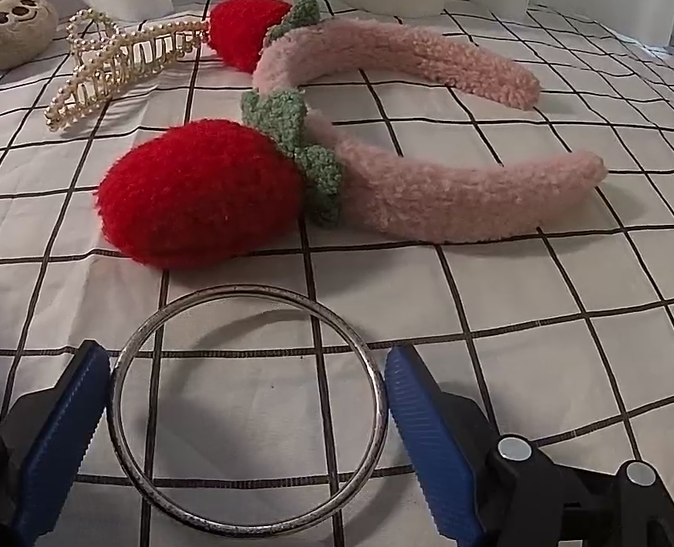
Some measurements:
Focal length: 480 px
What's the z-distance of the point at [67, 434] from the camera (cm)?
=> about 7.8 cm
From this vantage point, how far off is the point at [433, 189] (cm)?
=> about 15.0 cm
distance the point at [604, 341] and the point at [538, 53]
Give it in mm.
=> about 240 mm
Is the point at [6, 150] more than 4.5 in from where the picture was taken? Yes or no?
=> yes
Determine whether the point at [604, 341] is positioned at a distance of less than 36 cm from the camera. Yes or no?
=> yes
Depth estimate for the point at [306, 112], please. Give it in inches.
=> about 5.9 in
